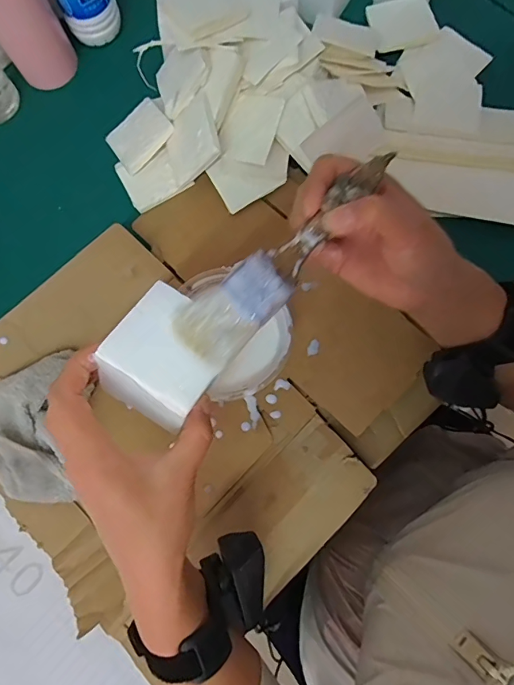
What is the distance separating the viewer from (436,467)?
49.7cm

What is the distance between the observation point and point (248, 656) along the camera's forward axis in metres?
0.325

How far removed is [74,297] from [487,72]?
599 mm

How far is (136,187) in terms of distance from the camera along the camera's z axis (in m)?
0.475

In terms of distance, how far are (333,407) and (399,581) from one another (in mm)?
154

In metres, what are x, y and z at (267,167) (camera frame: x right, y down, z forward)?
(0.011, -0.181, 0.451)

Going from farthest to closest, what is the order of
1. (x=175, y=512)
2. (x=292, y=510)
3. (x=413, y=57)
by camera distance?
(x=413, y=57) > (x=292, y=510) > (x=175, y=512)

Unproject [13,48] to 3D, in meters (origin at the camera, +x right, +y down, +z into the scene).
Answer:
(-0.261, -0.315, 0.468)

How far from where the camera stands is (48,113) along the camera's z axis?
1.826 feet

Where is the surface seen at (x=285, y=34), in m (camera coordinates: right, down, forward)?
(0.029, -0.304, 0.431)

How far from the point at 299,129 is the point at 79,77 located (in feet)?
1.000

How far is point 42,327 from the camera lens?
0.433m

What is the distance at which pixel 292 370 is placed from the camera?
0.425m

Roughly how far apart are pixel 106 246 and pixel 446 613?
40.1 cm

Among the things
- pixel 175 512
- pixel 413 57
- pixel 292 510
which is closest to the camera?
pixel 175 512

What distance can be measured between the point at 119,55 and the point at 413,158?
14.84 inches

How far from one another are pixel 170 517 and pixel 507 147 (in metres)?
0.467

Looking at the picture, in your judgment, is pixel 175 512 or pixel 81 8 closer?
pixel 175 512

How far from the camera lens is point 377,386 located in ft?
1.323

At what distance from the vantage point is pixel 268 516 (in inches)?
15.20

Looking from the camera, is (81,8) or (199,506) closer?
(199,506)

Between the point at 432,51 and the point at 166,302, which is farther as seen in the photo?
the point at 432,51

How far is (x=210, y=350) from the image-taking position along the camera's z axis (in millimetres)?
268
